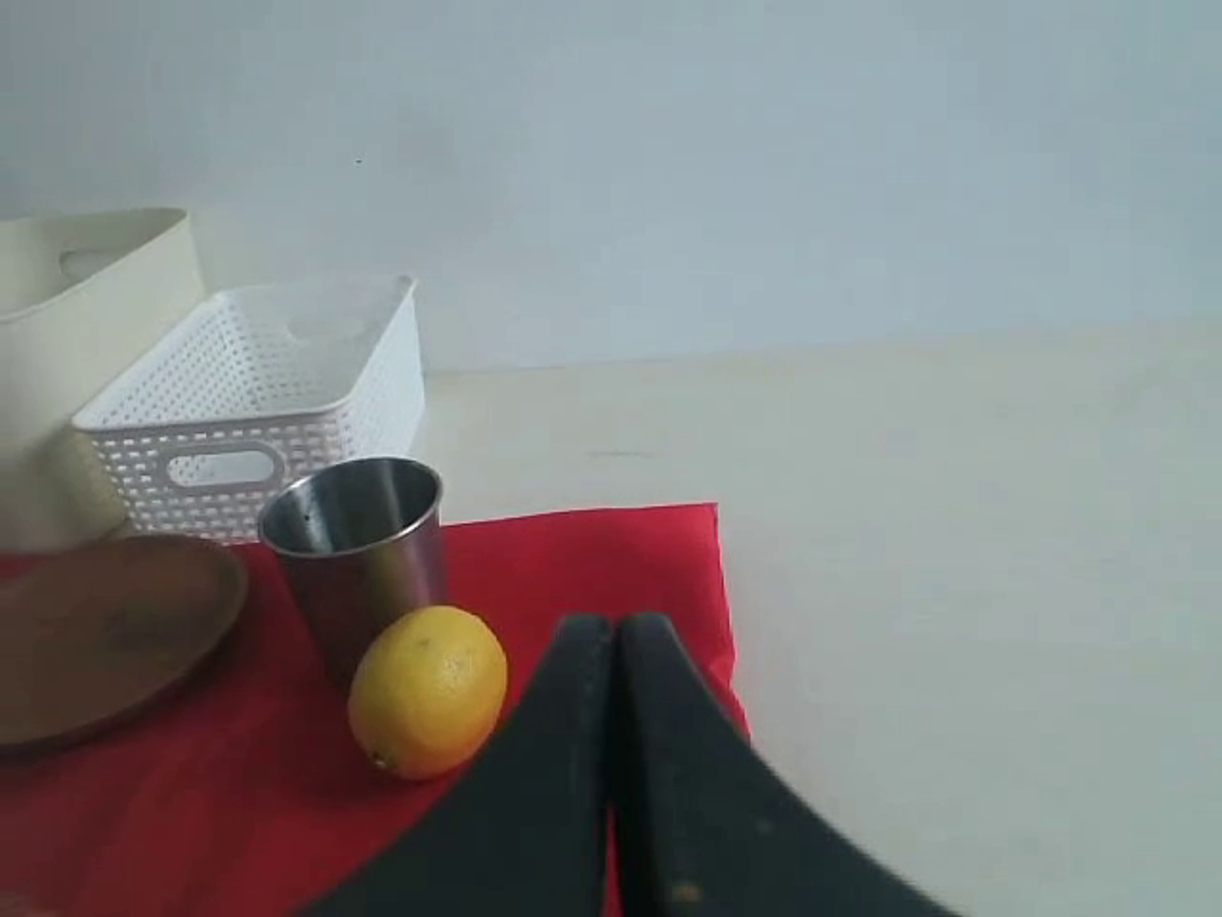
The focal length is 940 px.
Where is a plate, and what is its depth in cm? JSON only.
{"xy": [111, 621], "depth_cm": 45.7}
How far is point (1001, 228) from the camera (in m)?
0.646
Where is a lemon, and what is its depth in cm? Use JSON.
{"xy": [426, 696], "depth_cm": 34.1}
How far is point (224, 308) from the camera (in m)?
0.654
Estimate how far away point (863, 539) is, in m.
0.480
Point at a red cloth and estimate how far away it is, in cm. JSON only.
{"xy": [231, 803], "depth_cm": 36.1}
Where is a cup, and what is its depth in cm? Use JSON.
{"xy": [354, 530], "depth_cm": 44.2}
